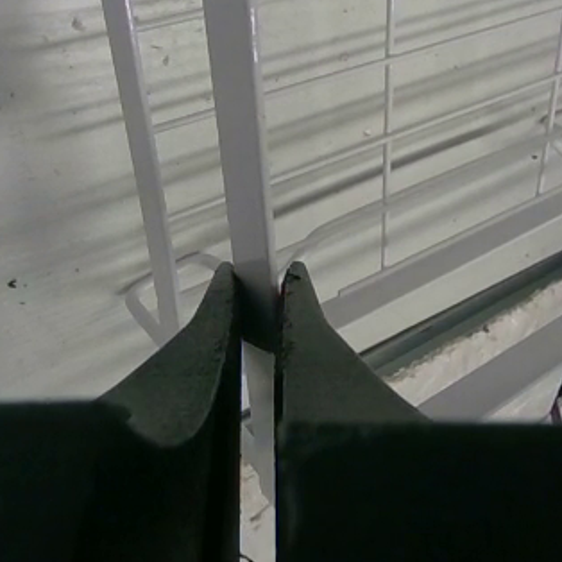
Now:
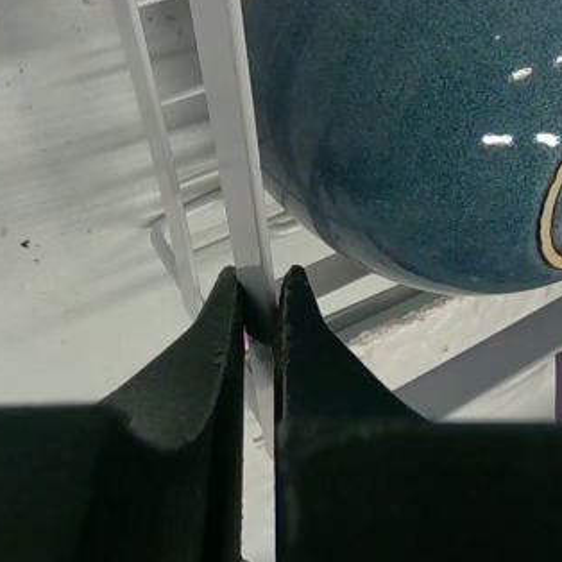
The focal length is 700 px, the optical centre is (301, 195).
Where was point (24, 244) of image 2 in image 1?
[11, 283]
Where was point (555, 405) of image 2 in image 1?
hidden
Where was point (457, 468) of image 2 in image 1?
on the gripper
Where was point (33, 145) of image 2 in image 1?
[22, 174]
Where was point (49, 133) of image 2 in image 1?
[38, 161]
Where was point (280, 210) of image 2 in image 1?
hidden
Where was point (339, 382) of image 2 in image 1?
on the gripper
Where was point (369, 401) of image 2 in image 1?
on the gripper
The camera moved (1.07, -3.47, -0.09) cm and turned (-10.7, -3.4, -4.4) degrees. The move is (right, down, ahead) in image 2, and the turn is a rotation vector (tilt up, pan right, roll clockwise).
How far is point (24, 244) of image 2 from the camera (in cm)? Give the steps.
In image 1: (11, 283)
Lens distortion: small
With the camera's turn undone = (11, 283) rotated by (10.7, 3.4, 4.4) degrees = (59, 131)
Disparity in y = 131 − 244 = -113 px
Pixels from centre = 131 − 195 = -64 px
Depth = (focal length × move down − pixels from centre × move ahead) / disparity = (700 × (-3.47) − (-64) × (-0.09)) / (-113) = (-2429 − 5.76) / (-113) = -2434.76 / (-113) = 21.5 cm
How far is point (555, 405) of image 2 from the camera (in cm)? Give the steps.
In image 1: hidden, so can't triangulate
Depth by eye ≈ 56.8 cm
